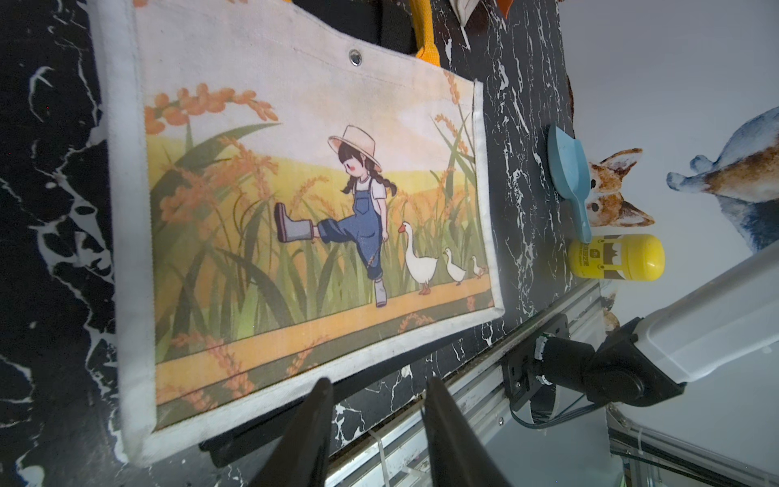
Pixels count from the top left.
Looking at the photo, should the gripper move up or down to decrease its distance from the canvas bag at column 233, row 85?
Up
hey, is the gripper to the right of the cloth at column 358, row 229 right now? (yes/no)
Yes
Toward the cloth at column 358, row 229: must the canvas bag at column 233, row 85 shift left or right in the frame?
Right
To get to the cloth at column 358, row 229, what vertical direction in the photo does the canvas bag at column 233, row 85 need to move in?
Down
